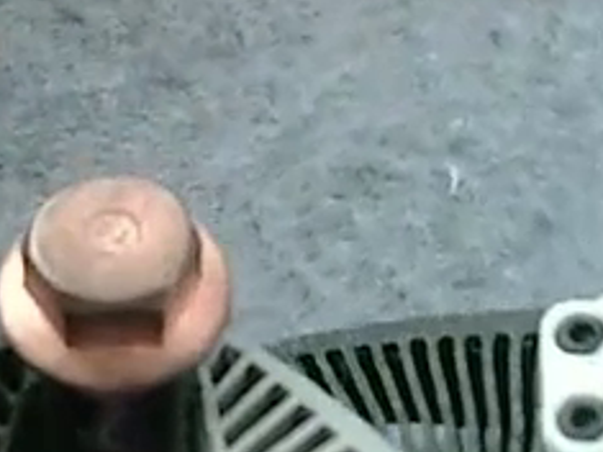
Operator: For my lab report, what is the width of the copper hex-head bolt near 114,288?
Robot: 1.9 centimetres
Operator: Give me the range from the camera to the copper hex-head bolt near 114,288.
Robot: 10.2 centimetres
